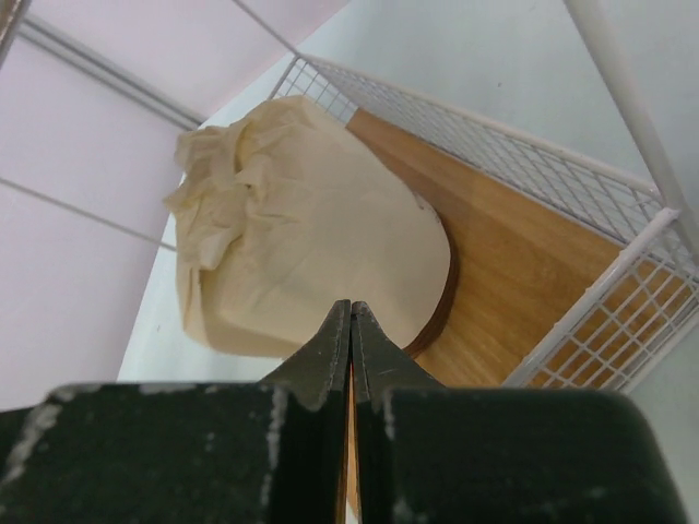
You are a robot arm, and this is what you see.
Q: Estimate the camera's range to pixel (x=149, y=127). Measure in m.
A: In this image, the depth of pixel (x=149, y=127) is roughly 0.744 meters.
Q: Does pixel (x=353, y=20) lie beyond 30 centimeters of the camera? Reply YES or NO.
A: YES.
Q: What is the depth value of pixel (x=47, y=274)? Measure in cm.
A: Pixel (x=47, y=274) has a depth from the camera of 60.8 centimeters.
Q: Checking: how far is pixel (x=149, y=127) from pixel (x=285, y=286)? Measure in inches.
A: The 3D distance between pixel (x=149, y=127) and pixel (x=285, y=286) comes to 27.7 inches.
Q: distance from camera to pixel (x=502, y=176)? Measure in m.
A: Seen from the camera, pixel (x=502, y=176) lies at a depth of 0.239 meters.
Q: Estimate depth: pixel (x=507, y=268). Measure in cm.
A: From the viewpoint of this photo, pixel (x=507, y=268) is 21.8 centimeters away.
